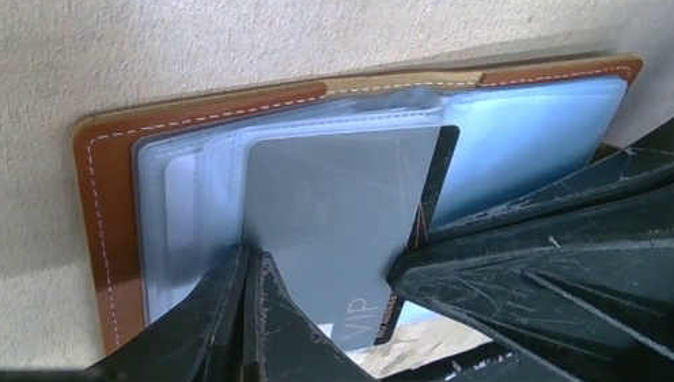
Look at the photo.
Along the camera's viewing axis, the spot at (19, 306) is 13.6 centimetres out.
Between the spot at (31, 227) and the spot at (442, 310), the one more in the foreground is the spot at (31, 227).
The spot at (387, 216) appears at a camera distance of 16.3 centimetres.
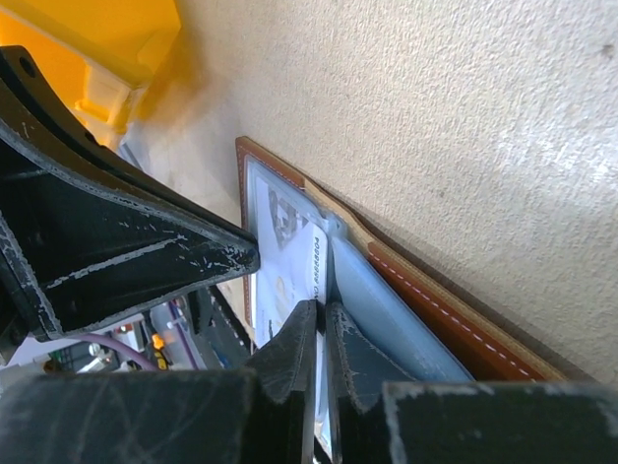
Along the camera's viewing axis, the spot at (154, 223) is 16.7 centimetres out.
Between the spot at (515, 95) and the spot at (100, 83), the one more in the foreground is the spot at (515, 95).
The spot at (25, 94) appears at a camera distance of 15.5 centimetres.
